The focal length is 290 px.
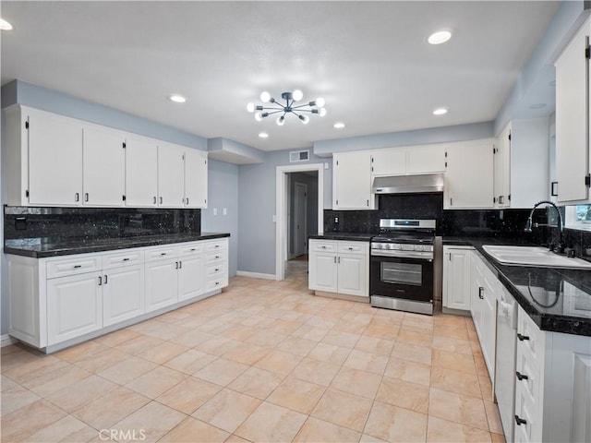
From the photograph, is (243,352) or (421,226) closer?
(243,352)

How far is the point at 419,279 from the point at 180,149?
3.67m

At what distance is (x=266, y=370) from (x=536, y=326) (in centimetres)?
188

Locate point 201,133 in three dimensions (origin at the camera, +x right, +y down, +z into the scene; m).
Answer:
(-1.38, -1.30, 4.34)

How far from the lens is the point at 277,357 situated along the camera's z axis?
2.58 m

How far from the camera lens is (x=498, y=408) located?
6.13 feet

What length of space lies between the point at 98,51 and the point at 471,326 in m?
4.36

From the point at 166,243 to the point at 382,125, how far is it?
10.4 feet

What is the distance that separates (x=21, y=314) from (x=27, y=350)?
340 millimetres

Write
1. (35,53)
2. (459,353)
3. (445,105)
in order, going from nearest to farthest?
(35,53) < (459,353) < (445,105)

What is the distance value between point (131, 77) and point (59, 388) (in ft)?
8.23

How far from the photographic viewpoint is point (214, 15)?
5.74 ft

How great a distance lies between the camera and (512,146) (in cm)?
299

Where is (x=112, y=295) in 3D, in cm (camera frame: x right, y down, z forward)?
(-188, 76, 301)

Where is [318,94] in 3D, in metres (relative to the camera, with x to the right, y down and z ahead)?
(0.22, -1.26, 2.92)

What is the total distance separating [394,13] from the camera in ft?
5.65

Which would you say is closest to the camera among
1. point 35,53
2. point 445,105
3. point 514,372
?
point 514,372

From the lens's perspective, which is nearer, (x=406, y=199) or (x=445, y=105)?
(x=445, y=105)

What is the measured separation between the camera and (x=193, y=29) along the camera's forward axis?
1.89 meters

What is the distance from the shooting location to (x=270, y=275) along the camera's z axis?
218 inches

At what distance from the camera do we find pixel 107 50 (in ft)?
6.98

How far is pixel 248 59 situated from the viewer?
224cm

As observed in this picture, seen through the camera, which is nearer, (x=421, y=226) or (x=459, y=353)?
(x=459, y=353)
